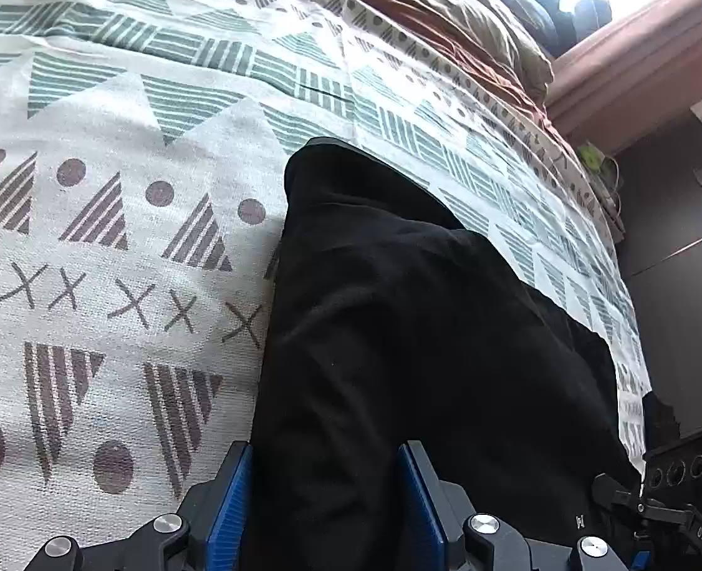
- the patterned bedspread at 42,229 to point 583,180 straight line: 0.91 metres
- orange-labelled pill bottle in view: no
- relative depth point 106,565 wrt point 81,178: -0.08 metres
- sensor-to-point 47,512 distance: 0.07 metres
